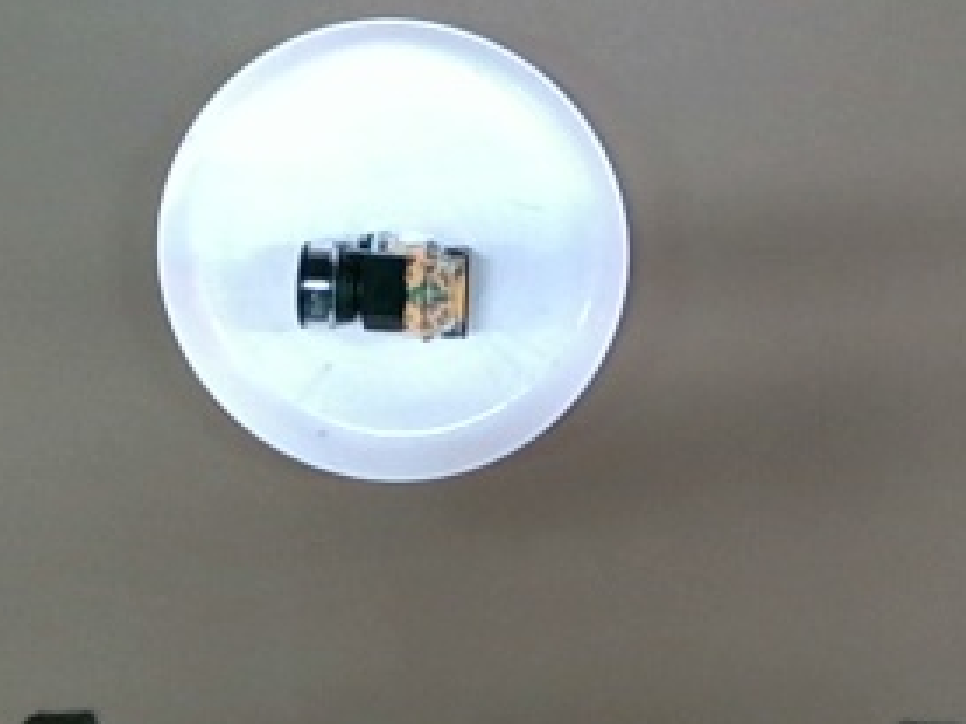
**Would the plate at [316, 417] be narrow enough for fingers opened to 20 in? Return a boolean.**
true

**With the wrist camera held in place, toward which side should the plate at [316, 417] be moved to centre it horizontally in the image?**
right

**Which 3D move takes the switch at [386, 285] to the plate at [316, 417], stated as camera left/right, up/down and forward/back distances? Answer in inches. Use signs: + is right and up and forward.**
(-1.4, -2.2, 1.4)

